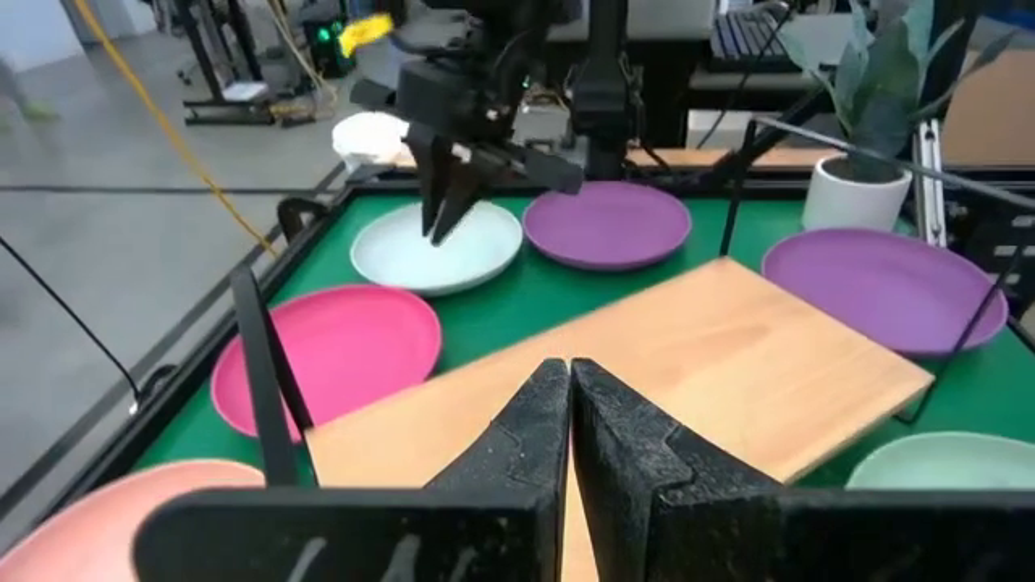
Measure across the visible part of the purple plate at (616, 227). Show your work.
Physical span ≈ 19.3 cm
Opposite edges: (524, 226), (689, 226)
Apparent span = 689 - 524 = 165 px
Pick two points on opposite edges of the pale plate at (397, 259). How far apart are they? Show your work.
Physical span ≈ 19.3 cm
Opposite edges: (351, 251), (519, 247)
Apparent span = √((519 - 351)² + (251 - 247)²) = 168 px
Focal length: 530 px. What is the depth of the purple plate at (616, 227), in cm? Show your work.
Distance = focal length × physical span / apparent span = 530 × 19.3 / 165 = 62.0 cm
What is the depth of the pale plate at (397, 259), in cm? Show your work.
Distance = focal length × physical span / apparent span = 530 × 19.3 / 168 = 60.9 cm
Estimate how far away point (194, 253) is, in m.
2.37
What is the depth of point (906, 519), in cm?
3.5
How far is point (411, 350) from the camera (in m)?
0.48
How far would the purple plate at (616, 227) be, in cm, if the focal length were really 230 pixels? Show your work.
Distance = focal length × physical span / apparent span = 230 × 19.3 / 165 = 26.9 cm
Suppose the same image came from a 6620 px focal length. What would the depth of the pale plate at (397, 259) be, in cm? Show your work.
Distance = focal length × physical span / apparent span = 6620 × 19.3 / 168 = 760.5 cm
